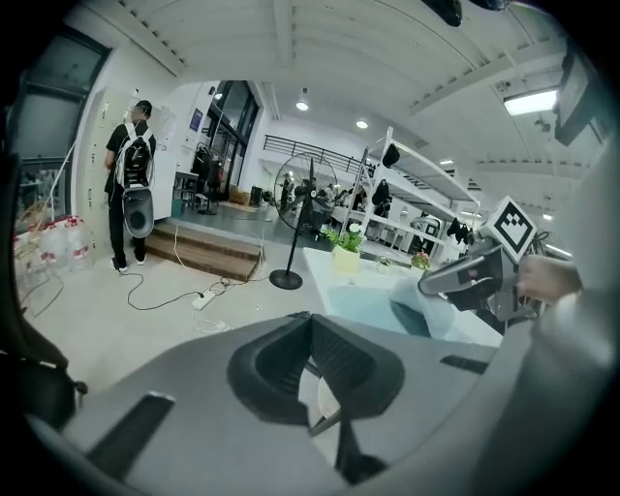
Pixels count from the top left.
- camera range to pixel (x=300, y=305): 5 ft.
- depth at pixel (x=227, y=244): 6 ft.
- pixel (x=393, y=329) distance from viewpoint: 1 ft.
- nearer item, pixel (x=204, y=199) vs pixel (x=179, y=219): Pixel (x=179, y=219).
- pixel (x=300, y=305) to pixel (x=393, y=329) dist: 4 ft.
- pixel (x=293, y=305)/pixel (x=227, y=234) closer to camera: Pixel (x=293, y=305).
